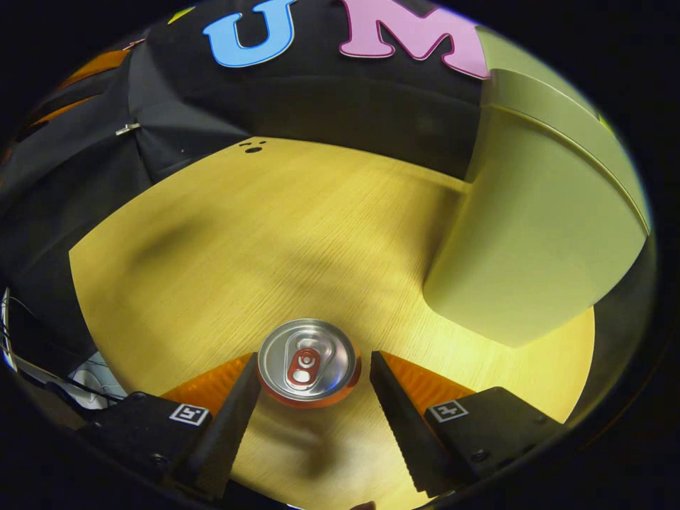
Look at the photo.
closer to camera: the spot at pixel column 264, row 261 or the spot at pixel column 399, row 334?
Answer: spot at pixel column 399, row 334
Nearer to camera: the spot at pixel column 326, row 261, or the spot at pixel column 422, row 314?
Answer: spot at pixel column 422, row 314
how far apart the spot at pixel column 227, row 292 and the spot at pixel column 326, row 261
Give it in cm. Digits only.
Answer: 13.0
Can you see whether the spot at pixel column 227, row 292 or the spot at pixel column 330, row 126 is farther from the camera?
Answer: spot at pixel column 330, row 126
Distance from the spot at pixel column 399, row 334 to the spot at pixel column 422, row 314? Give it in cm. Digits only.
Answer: 3.9
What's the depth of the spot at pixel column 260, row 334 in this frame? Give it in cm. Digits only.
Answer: 21.1
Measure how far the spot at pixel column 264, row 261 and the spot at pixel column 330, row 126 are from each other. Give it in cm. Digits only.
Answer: 49.4
